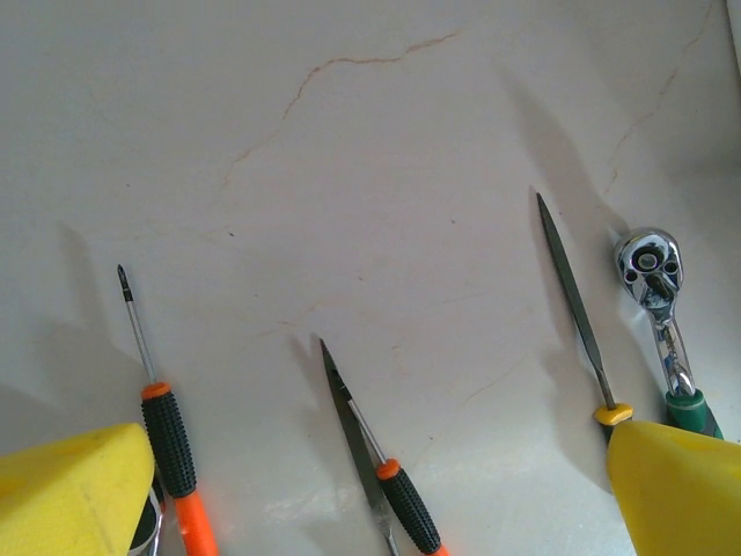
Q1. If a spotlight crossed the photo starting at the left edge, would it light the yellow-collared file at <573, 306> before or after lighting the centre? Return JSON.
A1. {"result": "after"}

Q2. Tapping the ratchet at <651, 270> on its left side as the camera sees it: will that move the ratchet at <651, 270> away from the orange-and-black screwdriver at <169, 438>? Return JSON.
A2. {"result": "yes"}

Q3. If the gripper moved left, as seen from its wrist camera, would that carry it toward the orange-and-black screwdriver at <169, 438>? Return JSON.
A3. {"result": "yes"}

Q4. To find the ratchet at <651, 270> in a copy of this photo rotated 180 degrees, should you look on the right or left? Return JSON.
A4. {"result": "left"}

